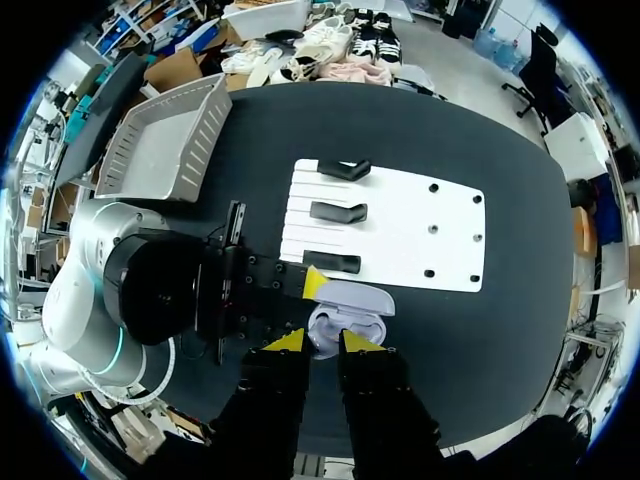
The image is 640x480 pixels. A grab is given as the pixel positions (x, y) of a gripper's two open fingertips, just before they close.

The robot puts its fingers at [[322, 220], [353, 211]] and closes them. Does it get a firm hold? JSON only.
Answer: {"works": false, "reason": "too_narrow"}

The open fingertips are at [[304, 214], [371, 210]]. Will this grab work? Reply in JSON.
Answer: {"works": true}

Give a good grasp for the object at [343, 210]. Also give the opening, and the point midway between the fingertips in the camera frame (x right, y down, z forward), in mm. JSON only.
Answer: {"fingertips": [[336, 231], [339, 200]], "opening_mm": 41, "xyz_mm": [18, -45, 267]}

